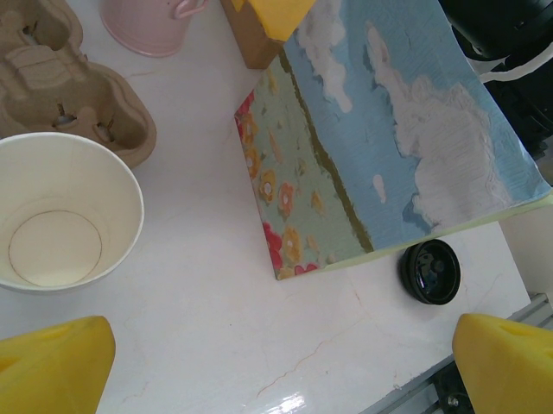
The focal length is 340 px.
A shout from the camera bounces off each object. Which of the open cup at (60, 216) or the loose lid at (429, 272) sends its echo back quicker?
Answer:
the open cup
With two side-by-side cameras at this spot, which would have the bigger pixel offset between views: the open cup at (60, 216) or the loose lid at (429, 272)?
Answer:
the open cup
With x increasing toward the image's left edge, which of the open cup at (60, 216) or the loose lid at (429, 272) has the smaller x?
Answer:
the loose lid
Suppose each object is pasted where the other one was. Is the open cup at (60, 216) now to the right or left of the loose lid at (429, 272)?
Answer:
right
